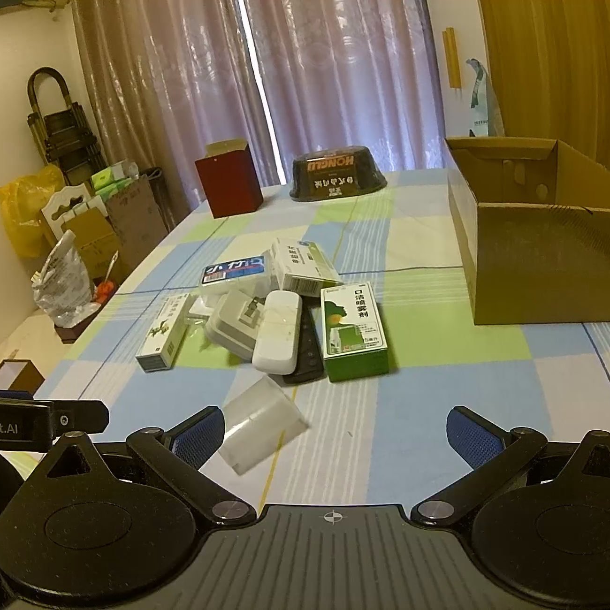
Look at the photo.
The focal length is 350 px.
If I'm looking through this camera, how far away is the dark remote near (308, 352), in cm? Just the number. 33.4
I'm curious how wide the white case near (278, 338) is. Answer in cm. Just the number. 4.0
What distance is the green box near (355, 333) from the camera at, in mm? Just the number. 316
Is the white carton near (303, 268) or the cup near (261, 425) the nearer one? cup
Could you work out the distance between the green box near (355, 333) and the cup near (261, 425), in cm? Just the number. 11.6
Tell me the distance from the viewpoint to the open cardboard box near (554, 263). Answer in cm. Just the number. 27.2
